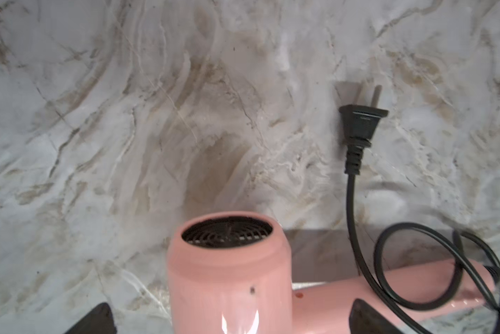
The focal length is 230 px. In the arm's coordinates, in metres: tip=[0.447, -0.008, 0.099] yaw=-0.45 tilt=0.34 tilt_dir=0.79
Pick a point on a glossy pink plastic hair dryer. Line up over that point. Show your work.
Glossy pink plastic hair dryer: at (226, 269)
Going straight down, the gripper lands at: (228, 290)
Error right in the image ~ 0.000 m
Error up in the image ~ 0.008 m
Image right, in the arm's axes = (cos(yaw), sin(yaw)) = (cos(-0.45), sin(-0.45)) = (0.900, -0.435)
Image up, in the arm's axes = (-sin(yaw), cos(yaw)) = (0.435, 0.900)
Move = error right * image right + error up * image up = 0.000 * (0.900, -0.435) + 0.008 * (0.435, 0.900) = (0.003, 0.007) m
New position = tip + move = (0.447, -0.008) + (0.003, 0.007) = (0.450, -0.001) m
Length of the move = sqrt(0.003**2 + 0.007**2) = 0.008 m
Already lined up (within 0.02 m)? 0.008 < 0.02, so yes
